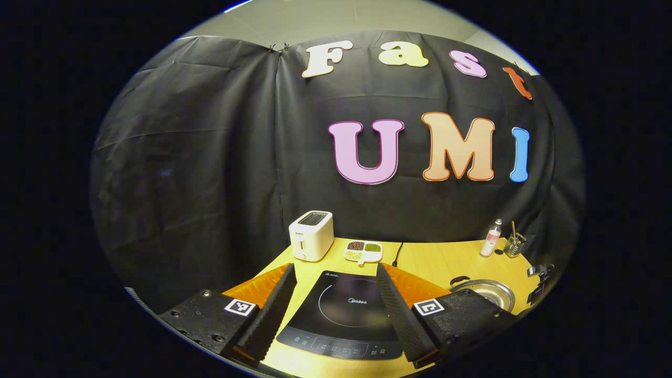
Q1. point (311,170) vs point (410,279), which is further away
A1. Point (311,170)

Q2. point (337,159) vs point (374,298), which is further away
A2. Point (337,159)

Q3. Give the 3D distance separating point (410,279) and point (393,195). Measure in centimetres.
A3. 57.0 centimeters

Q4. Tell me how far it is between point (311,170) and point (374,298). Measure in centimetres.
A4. 60.1 centimeters

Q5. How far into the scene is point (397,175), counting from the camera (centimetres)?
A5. 61.8 centimeters

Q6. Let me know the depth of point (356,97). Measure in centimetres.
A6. 57.1 centimeters

